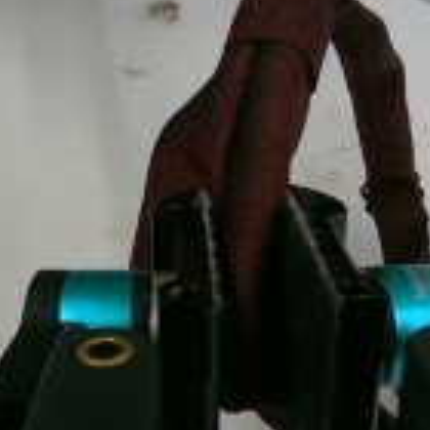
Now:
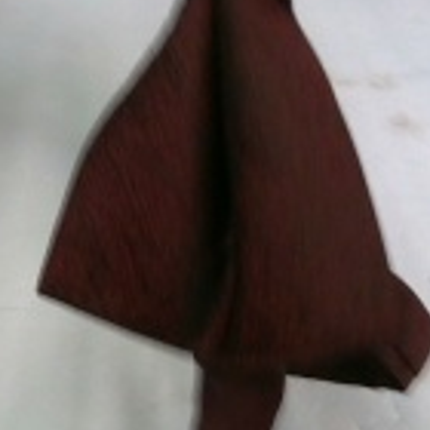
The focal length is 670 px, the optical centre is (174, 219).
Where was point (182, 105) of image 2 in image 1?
moved
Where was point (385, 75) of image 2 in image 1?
out of view
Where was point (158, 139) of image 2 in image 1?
moved
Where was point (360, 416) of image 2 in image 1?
hidden
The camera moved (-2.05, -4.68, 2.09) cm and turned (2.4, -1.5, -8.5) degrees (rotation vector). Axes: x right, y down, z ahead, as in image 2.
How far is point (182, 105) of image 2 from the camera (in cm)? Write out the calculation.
In image 1: it moved, so can't triangulate
Depth by eye ≈ 11.7 cm
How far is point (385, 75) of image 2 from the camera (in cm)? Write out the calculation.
In image 1: out of view, so can't triangulate
Depth by eye ≈ 36.5 cm
